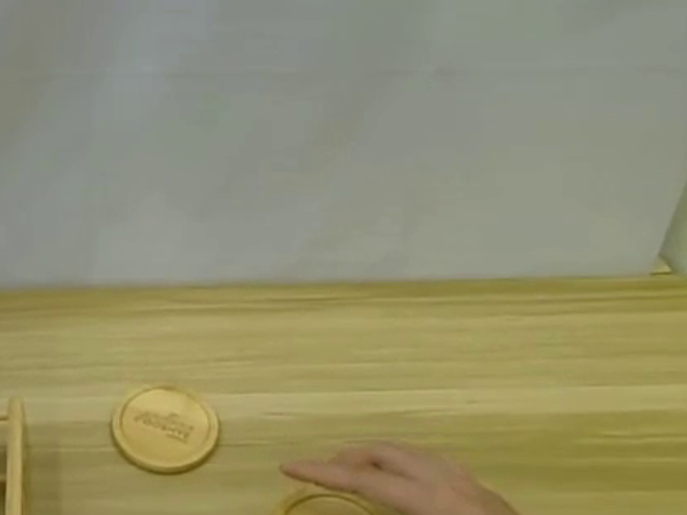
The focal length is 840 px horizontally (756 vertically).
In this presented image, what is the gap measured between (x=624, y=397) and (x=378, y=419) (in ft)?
0.616

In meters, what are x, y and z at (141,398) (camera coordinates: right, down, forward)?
(-0.151, 0.120, 0.652)

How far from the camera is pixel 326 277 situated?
2.605 ft

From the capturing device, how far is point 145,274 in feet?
2.452

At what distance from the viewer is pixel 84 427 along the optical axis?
63.0cm

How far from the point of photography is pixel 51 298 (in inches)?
28.74

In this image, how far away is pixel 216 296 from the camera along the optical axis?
2.483 ft

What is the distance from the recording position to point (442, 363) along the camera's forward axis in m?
0.742

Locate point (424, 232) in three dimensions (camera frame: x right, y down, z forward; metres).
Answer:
(0.065, -0.026, 0.790)

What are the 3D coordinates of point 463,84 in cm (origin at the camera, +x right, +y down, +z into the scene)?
(9.2, -15.2, 71.0)

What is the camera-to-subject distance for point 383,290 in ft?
2.609

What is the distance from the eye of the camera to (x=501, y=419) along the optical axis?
714 millimetres

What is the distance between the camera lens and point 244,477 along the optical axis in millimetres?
636
